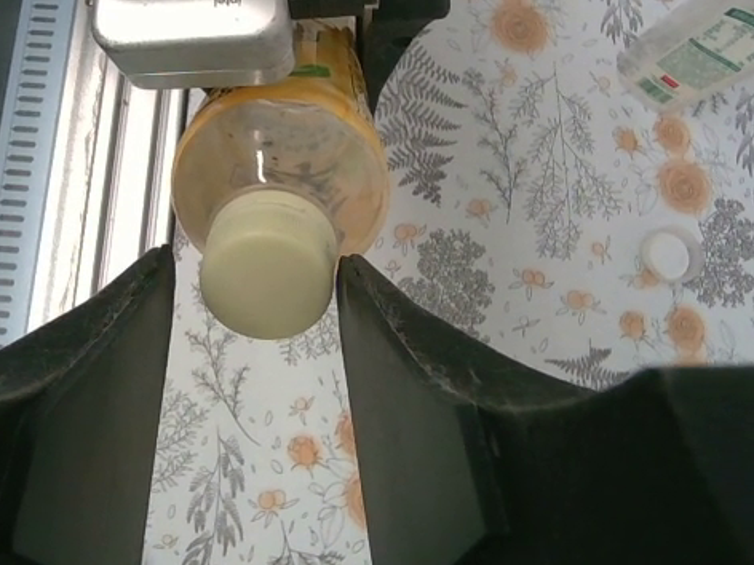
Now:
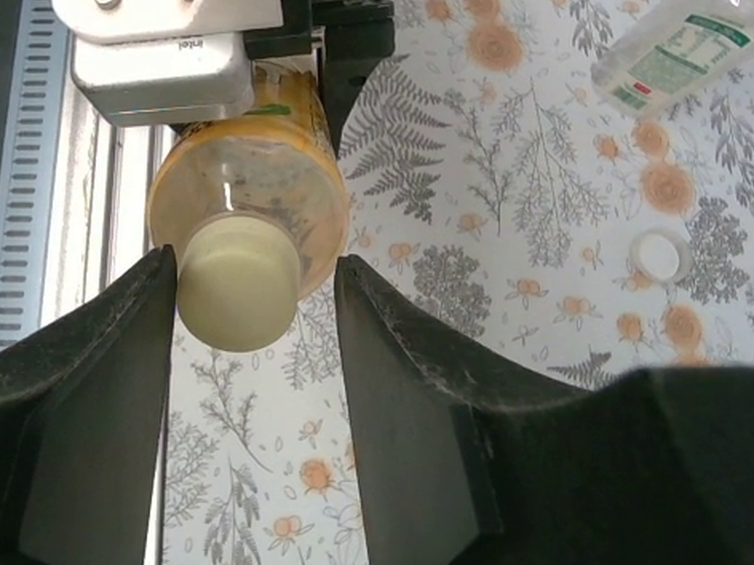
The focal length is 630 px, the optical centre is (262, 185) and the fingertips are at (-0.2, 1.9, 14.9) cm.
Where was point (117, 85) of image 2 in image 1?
[143, 44]
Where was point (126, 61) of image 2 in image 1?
[154, 17]
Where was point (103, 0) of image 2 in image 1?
out of view
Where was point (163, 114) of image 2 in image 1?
[193, 77]
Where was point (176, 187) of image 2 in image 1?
[202, 151]
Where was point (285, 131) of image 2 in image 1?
[324, 96]
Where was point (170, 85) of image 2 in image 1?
[202, 46]
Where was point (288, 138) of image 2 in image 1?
[327, 103]
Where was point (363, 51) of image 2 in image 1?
[412, 11]
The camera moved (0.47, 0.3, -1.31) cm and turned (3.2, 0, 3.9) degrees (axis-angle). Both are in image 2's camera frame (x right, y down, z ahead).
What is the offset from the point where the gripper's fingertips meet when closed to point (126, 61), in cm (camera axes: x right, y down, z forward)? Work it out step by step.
Match in image 1: (154, 17)
Lens distortion: too large to triangulate
Depth by eye ≈ 14.7 cm
Right of the camera = (x − centre x) × depth ÷ focal length = (126 − 262) × 14.7 ÷ 630 = -3.2 cm
Down from the camera = (y − centre y) × depth ÷ focal length = (61 − 185) × 14.7 ÷ 630 = -2.9 cm
Offset = (right, down, depth) − fingertips = (-3.2, -2.9, 14.7) − (-0.2, 1.9, 14.9) = (-3.0, -4.8, -0.2) cm
Would the fingertips close on that exact spot? no
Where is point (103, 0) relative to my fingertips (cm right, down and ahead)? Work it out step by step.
Match in image 1: out of view, so can't triangulate
Depth by eye ≈ 14.5 cm
Right of the camera = (x − centre x) × depth ÷ focal length = (103 − 262) × 14.5 ÷ 630 = -3.7 cm
Down from the camera = (y − centre y) × depth ÷ focal length = (0 − 185) × 14.5 ÷ 630 = -4.3 cm
Offset = (right, down, depth) − fingertips = (-3.7, -4.3, 14.5) − (-0.2, 1.9, 14.9) = (-3.5, -6.2, -0.4) cm
Would the fingertips close on that exact spot? no
